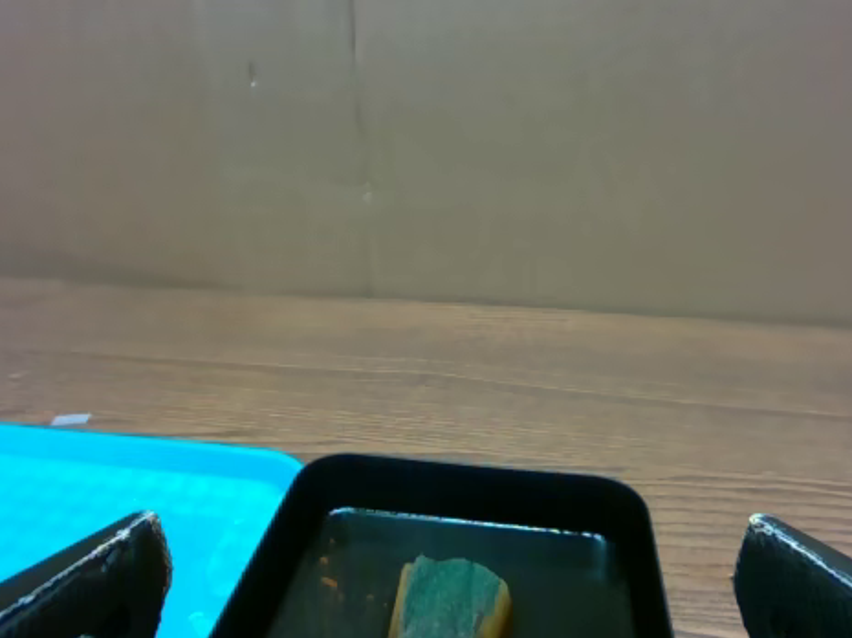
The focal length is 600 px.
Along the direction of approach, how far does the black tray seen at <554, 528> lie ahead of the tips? Still 0.188 m.
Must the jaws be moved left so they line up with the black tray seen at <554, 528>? no
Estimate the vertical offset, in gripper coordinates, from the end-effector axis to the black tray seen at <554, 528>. It's 0.172 m down.
